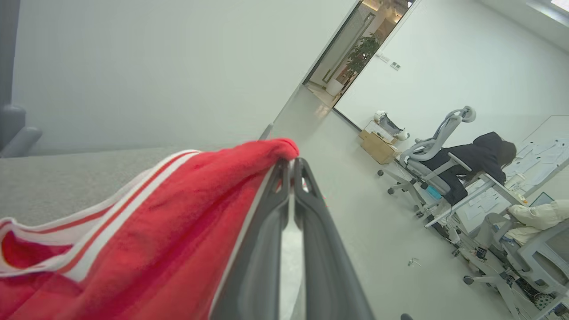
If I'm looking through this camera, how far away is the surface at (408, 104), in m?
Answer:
3.344 metres
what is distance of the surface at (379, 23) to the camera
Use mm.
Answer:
3826 millimetres
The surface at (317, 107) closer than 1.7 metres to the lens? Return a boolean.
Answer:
False
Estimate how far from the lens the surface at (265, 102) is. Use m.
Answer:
1.052 metres
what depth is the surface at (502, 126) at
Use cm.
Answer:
275.4 centimetres
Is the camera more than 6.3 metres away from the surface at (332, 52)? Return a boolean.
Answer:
False
